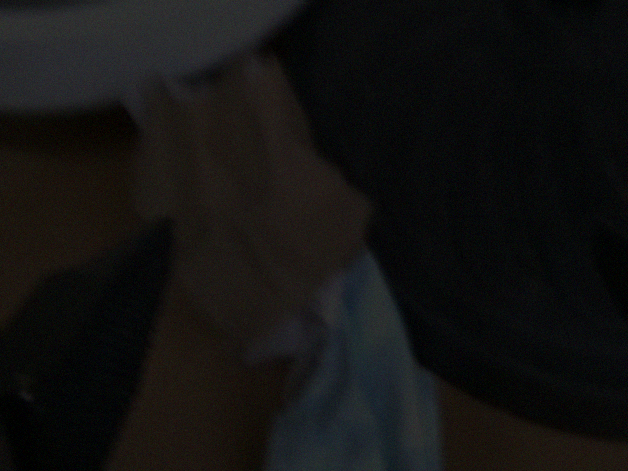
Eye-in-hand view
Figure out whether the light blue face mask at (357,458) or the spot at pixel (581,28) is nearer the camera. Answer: The light blue face mask at (357,458)
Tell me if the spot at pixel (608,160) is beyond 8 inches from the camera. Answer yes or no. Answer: Yes
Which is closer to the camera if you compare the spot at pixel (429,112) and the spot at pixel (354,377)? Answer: The spot at pixel (354,377)
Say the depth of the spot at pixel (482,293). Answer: 10.3 inches
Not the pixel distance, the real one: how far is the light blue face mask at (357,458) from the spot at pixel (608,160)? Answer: 7.9 inches
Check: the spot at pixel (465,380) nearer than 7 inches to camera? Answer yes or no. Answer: No
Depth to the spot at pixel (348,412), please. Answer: 9.5 inches
